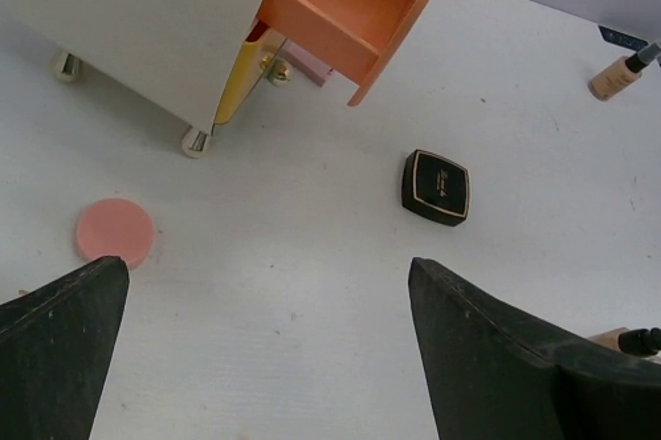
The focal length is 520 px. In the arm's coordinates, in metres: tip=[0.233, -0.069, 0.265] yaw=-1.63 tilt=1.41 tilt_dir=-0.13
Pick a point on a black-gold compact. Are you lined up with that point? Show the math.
Black-gold compact: at (436, 184)
Going straight down, the gripper lands at: (141, 403)
Offset right in the picture ≈ 0.251 m
Offset up in the picture ≈ 0.214 m
Picture right, in the arm's axes = (cos(yaw), sin(yaw)) = (cos(-1.63), sin(-1.63)) = (-0.059, -0.998)
Picture up, in the arm's axes = (-sin(yaw), cos(yaw)) = (0.998, -0.059)
Move = offset right · picture right + offset up · picture up = 0.251 · (-0.059, -0.998) + 0.214 · (0.998, -0.059) = (0.199, -0.263) m
Target = tip + move = (0.233, -0.069) + (0.199, -0.263) = (0.432, -0.332) m
Length of the move = √(0.199² + (-0.263)²) = 0.330 m
Lined up (within 0.02 m)? 0.330 ≥ 0.02, so no
